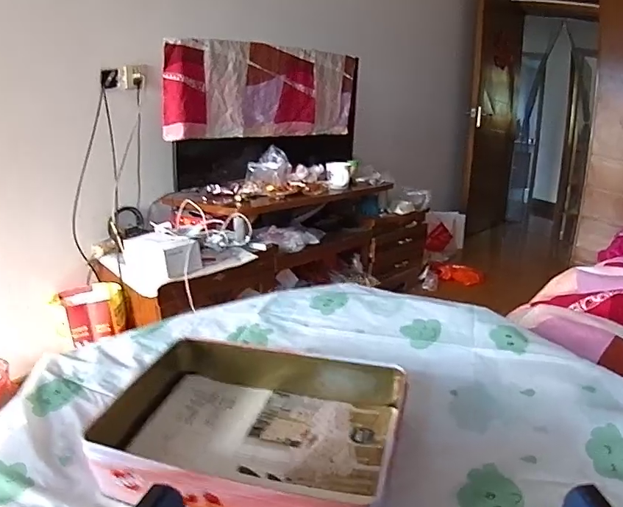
Please give distance of the surface at (453, 201) from the cloth-covered worktop seen at (531, 447). Round it. Spell it out.
Answer: three hundred one centimetres
What's the z-distance of the cloth-covered worktop seen at (531, 447) from the camera? Round it. Spell it out.
Answer: twenty-nine centimetres
How far into the scene is the open pink tin seen at (266, 447), counting from the camera? Round it. Spell it out.
Answer: thirty centimetres
I need the actual distance from the open pink tin seen at (266, 447) to the surface at (135, 299), not the on-screen one. Round it. Spell it out.
Answer: one hundred twelve centimetres
